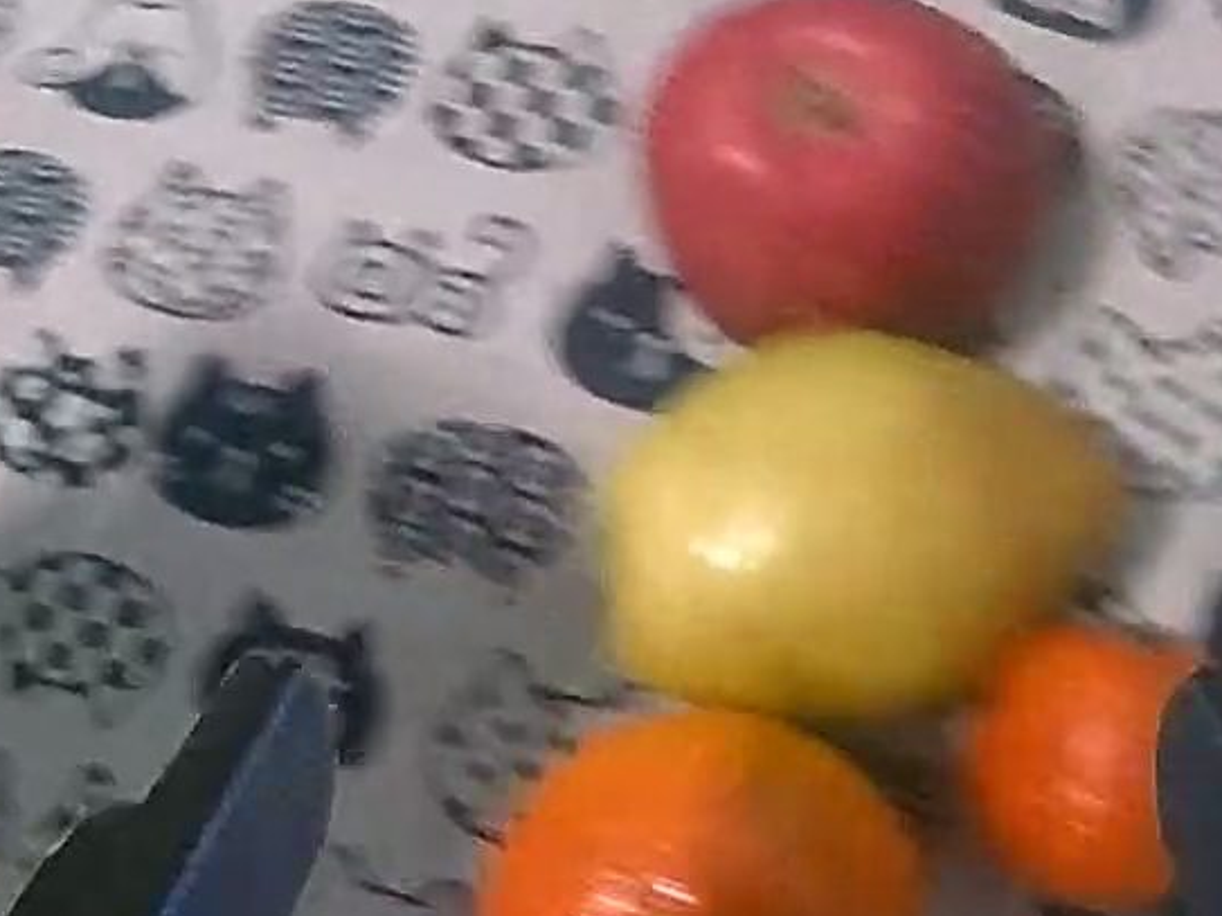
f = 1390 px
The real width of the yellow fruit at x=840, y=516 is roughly 5.8 cm.
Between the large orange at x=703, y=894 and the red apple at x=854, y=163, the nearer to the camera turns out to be the large orange.
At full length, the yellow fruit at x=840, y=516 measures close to 8.1 cm.
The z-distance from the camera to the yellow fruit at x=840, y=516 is 19.7 cm.
